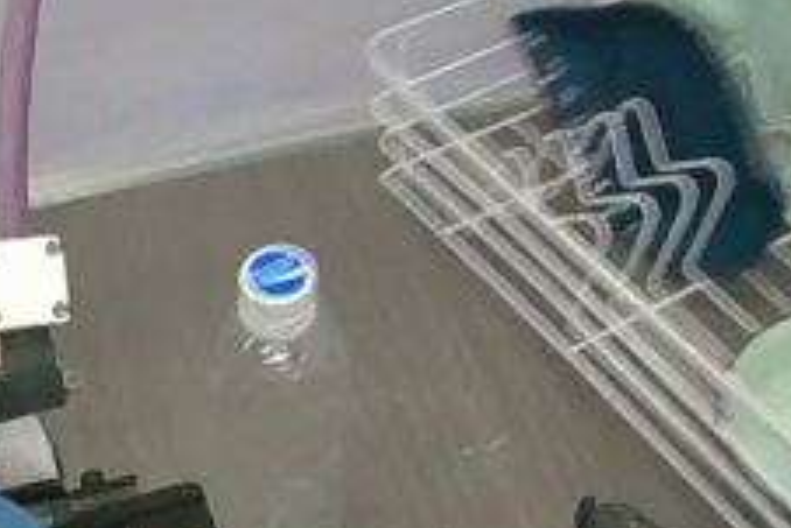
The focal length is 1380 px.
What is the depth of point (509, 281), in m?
0.82
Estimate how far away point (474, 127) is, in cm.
89.1
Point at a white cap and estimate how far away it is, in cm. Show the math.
Location: (281, 270)
Edge pixels: (278, 246), (278, 337)
Size in pixels = 337 - 246 = 91 px
Physical size ~ 3.7 cm
Depth = focal length * physical size / size in pixels = 1380 * 3.7 / 91 = 56.1 cm
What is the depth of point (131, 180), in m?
0.89
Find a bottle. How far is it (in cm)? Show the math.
Location: (281, 375)
Edge pixels: (210, 403), (350, 407)
Size in pixels = sqrt((350 - 210)**2 + (407 - 403)**2) = 140 px
Physical size ~ 6.2 cm
Depth = focal length * physical size / size in pixels = 1380 * 6.2 / 140 = 61.1 cm
